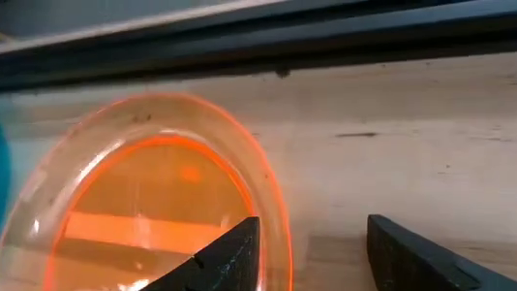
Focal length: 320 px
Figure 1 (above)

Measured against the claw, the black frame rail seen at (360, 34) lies right.
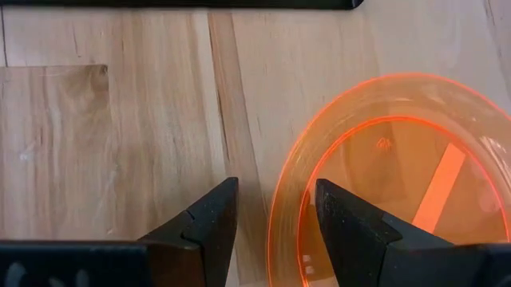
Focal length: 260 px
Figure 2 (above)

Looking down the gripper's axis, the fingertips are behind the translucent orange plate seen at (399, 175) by 0.9 in.
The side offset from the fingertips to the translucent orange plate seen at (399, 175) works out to 2.5 in right.
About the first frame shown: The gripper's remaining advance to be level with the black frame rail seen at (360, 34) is 1.1 in.
